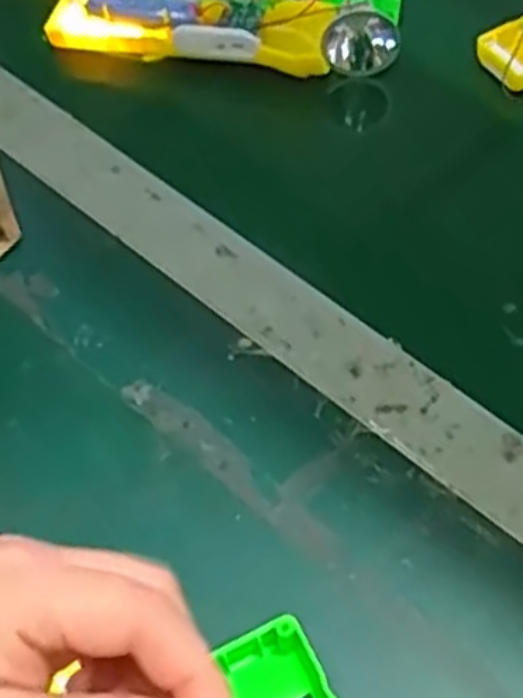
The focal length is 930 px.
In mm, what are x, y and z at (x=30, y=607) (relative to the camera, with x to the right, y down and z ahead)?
(-59, 66, 247)

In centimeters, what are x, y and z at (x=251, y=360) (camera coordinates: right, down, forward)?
(-0.4, 0.5, 41.7)

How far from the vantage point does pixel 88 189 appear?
474 mm

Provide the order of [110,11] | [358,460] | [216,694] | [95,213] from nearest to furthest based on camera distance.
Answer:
[216,694], [358,460], [95,213], [110,11]

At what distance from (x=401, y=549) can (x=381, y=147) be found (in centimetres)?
27.2

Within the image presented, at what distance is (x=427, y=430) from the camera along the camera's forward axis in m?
0.39

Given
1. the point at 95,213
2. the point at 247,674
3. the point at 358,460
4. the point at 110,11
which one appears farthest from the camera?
the point at 110,11

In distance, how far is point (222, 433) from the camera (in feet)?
1.30

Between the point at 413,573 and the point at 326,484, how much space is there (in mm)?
50

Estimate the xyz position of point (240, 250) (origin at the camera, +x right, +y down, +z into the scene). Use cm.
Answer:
(-1.0, -4.8, 45.6)

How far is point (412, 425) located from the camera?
39.6cm

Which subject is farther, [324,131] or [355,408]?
[324,131]

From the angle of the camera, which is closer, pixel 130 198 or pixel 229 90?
pixel 130 198

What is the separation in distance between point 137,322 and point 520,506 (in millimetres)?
186

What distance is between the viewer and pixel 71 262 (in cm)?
45.0

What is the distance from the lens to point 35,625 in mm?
246

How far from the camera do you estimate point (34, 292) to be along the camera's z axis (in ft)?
1.45

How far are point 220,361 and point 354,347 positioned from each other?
0.198ft

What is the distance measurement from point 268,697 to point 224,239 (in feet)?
0.71

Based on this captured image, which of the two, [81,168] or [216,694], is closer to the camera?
[216,694]

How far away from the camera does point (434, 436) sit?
1.287ft

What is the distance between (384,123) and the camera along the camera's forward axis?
22.00 inches
